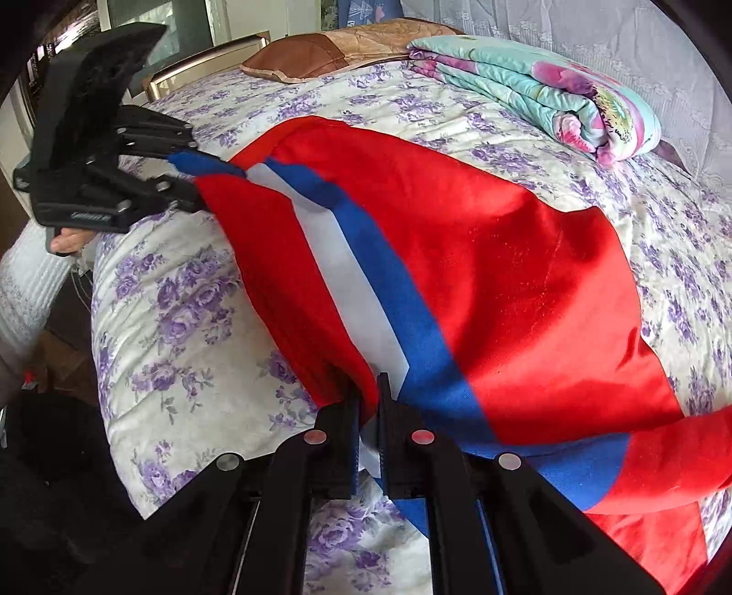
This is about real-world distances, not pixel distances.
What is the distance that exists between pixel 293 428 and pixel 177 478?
6.7 cm

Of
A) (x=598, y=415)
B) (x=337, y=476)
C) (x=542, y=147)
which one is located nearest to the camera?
(x=337, y=476)

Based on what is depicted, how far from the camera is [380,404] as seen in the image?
0.10 metres

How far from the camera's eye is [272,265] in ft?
0.42

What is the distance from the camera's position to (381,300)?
12.5cm

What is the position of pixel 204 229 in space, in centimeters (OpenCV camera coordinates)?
(-11.8, -6.0, 17.4)

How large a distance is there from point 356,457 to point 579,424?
4.68 inches

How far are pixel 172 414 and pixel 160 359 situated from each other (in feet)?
0.11

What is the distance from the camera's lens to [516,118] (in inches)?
11.56

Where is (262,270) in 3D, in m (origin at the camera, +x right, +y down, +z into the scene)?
(-0.052, -0.021, 0.132)

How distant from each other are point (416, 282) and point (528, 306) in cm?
5.6

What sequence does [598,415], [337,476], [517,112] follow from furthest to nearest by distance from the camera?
[517,112] → [598,415] → [337,476]

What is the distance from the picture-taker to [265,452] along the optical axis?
4.03 inches

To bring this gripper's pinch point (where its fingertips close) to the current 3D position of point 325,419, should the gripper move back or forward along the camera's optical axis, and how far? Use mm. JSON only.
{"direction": "back", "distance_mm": 43}

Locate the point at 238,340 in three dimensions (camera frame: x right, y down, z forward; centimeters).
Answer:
(-6.4, 1.4, 12.9)

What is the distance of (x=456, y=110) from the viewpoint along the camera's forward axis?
28.8cm

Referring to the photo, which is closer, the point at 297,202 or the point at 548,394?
the point at 548,394

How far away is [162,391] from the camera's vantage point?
114 mm

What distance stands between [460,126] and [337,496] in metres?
0.35

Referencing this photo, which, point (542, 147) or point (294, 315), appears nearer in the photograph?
point (294, 315)

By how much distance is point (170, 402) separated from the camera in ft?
0.36

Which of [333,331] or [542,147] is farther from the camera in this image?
[542,147]

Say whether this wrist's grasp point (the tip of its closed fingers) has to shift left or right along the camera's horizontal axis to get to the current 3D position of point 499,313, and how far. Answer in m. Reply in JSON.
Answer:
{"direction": "right", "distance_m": 0.060}

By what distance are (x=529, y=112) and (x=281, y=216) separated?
0.39 meters

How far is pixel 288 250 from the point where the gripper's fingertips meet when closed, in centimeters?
7.7

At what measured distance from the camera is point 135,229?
0.18 meters

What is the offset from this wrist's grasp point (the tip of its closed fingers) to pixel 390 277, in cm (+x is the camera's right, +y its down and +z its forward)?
(0.9, -5.2, 0.0)
